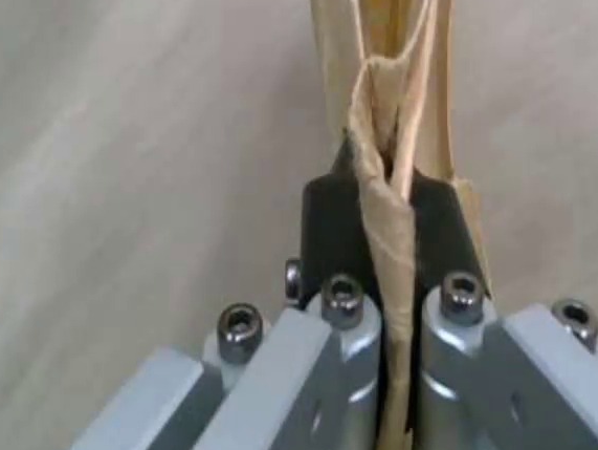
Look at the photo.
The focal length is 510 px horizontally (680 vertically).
Input: is pixel (x=509, y=236) closer than 0.4 m to the camera
Output: Yes.
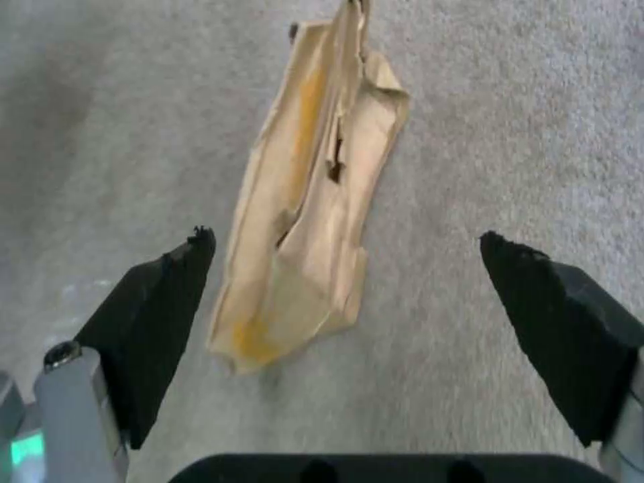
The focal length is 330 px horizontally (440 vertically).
Input: is pixel (x=574, y=247) closer than 0.5 m to the camera
Output: Yes.
